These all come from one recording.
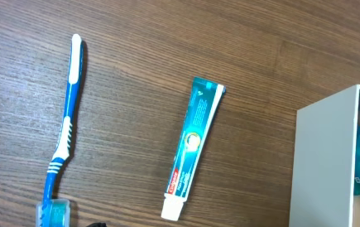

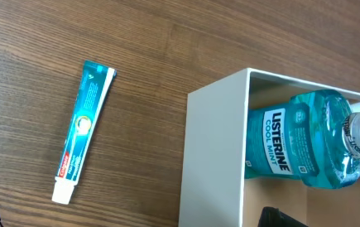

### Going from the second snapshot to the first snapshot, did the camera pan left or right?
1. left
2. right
1

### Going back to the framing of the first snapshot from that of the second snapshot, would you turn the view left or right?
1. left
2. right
1

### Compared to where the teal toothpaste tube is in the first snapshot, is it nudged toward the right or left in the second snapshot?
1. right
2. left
2

